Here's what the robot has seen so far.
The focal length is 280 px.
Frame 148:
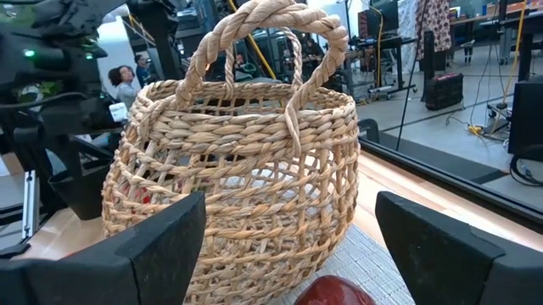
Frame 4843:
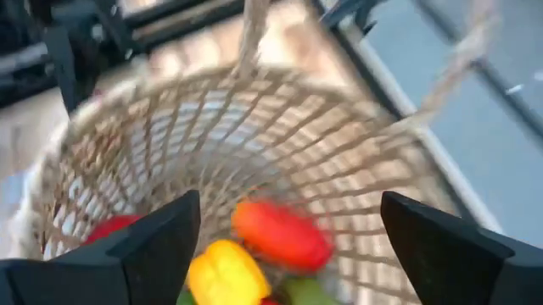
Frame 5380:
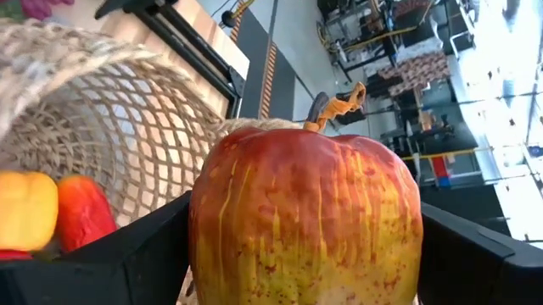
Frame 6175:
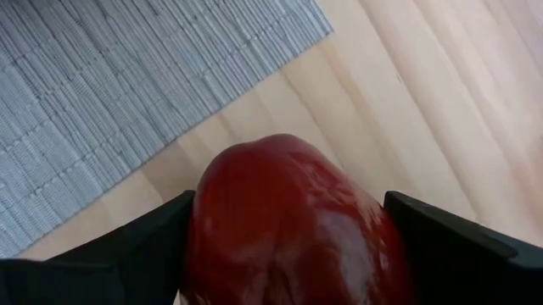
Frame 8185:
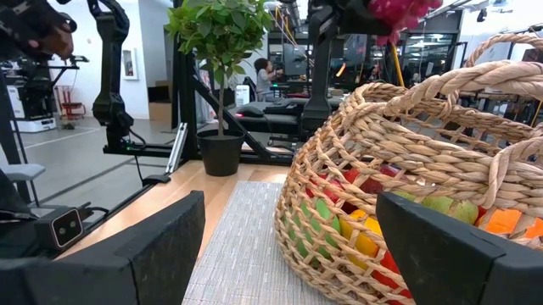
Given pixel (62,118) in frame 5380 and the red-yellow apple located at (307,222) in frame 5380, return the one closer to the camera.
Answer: red-yellow apple located at (307,222) in frame 5380
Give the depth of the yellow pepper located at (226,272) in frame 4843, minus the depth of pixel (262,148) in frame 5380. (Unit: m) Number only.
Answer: 0.189
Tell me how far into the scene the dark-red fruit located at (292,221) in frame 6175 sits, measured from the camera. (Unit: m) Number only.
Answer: 0.075
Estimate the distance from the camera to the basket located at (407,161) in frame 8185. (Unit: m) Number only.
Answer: 0.222
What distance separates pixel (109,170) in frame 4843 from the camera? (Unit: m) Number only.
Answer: 0.289
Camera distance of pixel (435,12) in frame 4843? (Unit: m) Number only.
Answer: 1.471
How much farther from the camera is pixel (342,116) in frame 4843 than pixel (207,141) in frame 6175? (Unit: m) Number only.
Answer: 0.110
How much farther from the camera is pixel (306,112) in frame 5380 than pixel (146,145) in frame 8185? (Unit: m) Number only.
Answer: 2.240
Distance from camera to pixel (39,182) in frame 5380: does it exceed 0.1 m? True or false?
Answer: true
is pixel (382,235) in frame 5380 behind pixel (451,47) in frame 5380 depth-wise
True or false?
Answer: false
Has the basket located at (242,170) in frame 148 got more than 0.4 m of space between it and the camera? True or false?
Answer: false
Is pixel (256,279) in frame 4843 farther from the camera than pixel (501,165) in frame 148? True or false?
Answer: false
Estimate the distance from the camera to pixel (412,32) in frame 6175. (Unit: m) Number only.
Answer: 0.146
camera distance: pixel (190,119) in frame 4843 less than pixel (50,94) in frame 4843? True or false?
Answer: true
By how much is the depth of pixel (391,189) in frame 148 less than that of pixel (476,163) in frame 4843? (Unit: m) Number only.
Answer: 0.737
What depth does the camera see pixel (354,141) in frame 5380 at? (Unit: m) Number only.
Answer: 0.085
